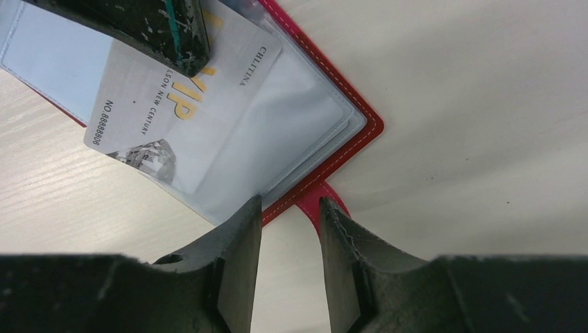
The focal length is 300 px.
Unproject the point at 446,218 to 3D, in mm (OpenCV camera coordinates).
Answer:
(86, 28, 167)

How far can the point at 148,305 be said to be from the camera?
4.0cm

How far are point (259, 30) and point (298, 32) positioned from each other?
0.058 feet

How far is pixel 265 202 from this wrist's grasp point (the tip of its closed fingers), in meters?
0.013

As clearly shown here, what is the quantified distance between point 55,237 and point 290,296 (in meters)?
0.156

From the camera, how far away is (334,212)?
0.380ft

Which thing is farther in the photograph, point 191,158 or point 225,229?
point 191,158

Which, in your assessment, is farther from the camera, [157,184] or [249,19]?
[157,184]

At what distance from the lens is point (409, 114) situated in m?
0.139

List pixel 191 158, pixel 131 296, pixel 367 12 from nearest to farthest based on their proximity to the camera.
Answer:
pixel 131 296, pixel 367 12, pixel 191 158

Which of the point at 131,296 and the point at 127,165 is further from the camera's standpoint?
the point at 127,165

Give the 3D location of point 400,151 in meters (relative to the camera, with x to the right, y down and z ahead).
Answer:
(0.054, -0.008, 0.149)

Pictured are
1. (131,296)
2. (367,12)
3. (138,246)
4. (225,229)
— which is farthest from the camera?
(138,246)

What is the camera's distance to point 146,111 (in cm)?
13.3

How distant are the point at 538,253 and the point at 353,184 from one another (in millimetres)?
122

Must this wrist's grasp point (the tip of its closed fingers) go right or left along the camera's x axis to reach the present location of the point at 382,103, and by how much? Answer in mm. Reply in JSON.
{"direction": "right", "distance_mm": 43}

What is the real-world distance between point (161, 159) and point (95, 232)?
0.278 ft

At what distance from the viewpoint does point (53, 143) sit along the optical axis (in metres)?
0.156

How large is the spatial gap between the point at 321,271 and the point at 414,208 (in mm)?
71

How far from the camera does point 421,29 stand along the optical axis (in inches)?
4.80

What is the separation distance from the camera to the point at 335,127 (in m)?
0.131

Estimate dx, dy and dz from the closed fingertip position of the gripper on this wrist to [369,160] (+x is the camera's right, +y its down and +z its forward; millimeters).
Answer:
(40, -20, 2)

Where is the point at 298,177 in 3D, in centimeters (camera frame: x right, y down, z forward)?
(0.3, 0.5, 14.5)

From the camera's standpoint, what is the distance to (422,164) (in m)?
0.151

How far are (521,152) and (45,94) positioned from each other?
0.749 ft

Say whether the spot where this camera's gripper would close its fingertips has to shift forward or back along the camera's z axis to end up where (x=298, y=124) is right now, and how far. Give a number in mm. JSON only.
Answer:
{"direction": "back", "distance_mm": 19}

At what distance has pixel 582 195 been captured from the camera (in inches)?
6.13
